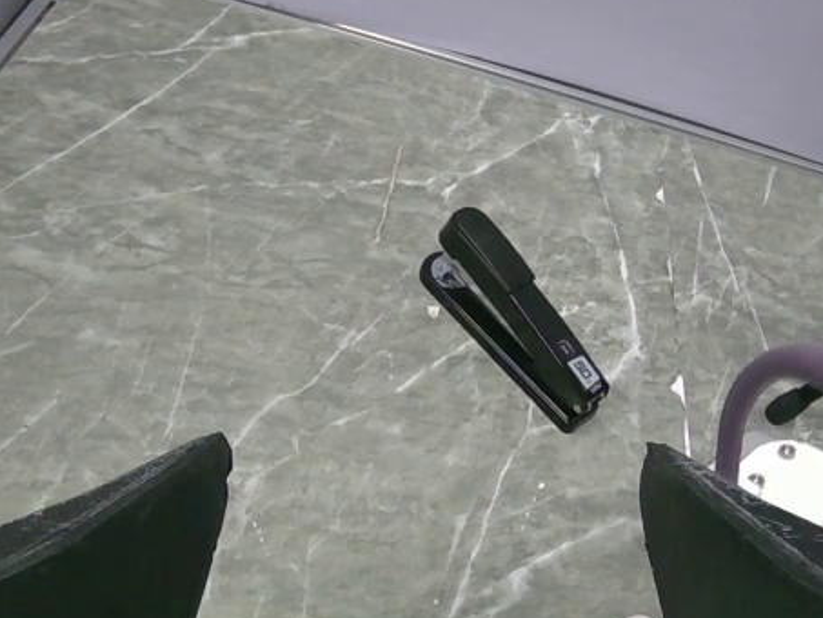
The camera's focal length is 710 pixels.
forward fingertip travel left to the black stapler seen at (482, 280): 24 cm
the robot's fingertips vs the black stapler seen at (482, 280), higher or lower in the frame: lower
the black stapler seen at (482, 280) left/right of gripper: right
